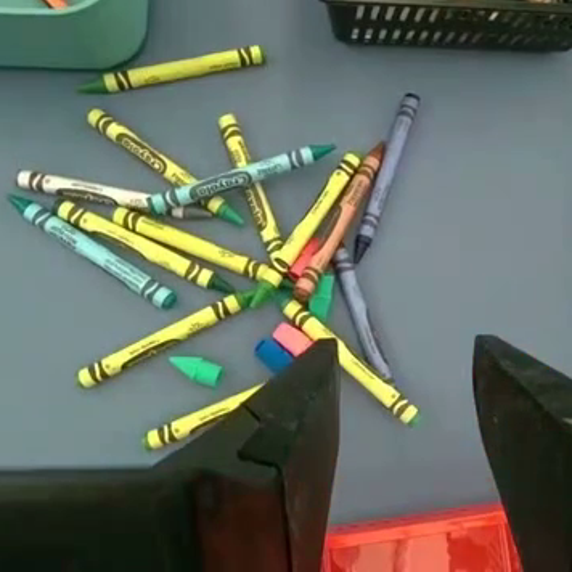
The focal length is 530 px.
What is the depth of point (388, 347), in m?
0.254
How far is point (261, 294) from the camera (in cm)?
23.9
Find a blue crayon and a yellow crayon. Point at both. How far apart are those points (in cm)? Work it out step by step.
Blue crayon: pixel (32, 211), depth ≈ 23.8 cm
Yellow crayon: pixel (386, 394), depth ≈ 23.9 cm
Difference across the image ≈ 18.2 cm
Depth difference = 23.9 - 23.8 = 0.1 cm
Total distance = √(difference across the image² + depth difference²) = √(18.2² + 0.1²) = 18.2 cm
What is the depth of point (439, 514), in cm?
24.2
